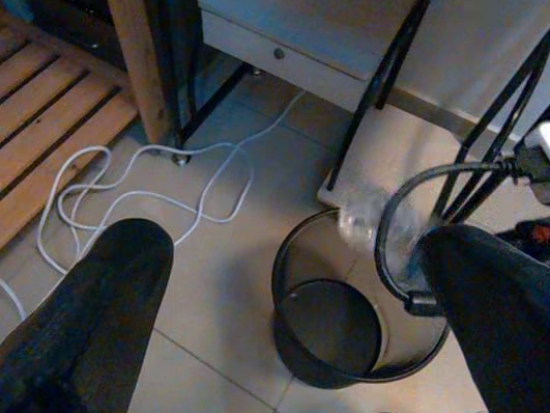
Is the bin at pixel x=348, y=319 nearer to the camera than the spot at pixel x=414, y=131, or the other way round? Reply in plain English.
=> Of the spot at pixel x=414, y=131 and the bin at pixel x=348, y=319, nearest the camera position is the bin at pixel x=348, y=319.
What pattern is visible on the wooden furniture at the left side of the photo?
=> The wooden surface consists of parallel slats separated by narrow gaps.
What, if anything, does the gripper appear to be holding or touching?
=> A clear, crinkled plastic item, touched by the right finger.
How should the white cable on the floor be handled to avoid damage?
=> Lift it gently without pulling taut.
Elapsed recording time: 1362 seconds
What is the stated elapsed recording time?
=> The stated elapsed recording time is 1362 seconds.
